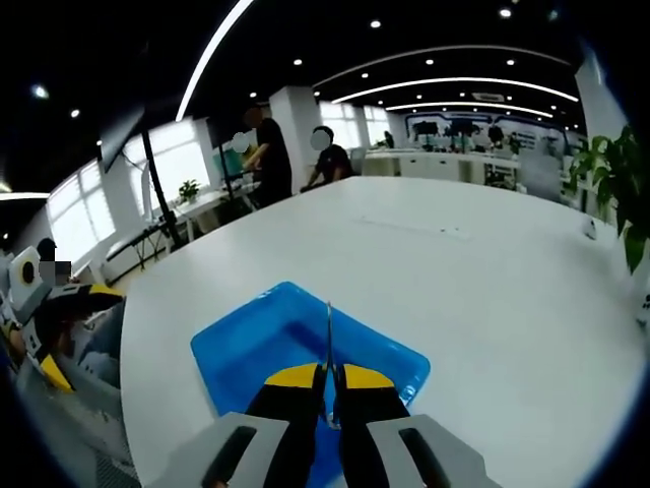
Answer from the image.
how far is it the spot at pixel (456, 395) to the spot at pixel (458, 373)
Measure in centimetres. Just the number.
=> 2.3
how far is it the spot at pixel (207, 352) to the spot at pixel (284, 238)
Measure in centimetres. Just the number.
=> 35.1
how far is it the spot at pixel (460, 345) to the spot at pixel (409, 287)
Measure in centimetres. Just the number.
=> 10.7
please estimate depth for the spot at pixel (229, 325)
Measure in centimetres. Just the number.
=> 18.7
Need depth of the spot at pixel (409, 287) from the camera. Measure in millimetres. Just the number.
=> 261
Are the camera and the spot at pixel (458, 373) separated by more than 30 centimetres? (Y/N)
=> N
